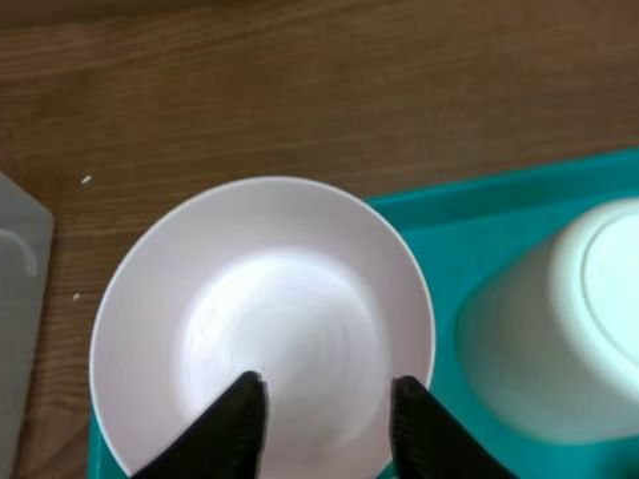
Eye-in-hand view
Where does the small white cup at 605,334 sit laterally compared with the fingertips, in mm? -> Estimate: 68 millimeters to the right.
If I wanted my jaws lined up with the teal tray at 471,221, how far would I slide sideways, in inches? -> 2.7 inches to the right, roughly.
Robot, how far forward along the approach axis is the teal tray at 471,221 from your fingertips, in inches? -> It's 4.8 inches.
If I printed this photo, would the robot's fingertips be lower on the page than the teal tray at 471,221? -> Yes.
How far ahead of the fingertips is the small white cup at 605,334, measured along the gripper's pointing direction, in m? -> Around 0.014 meters to go.
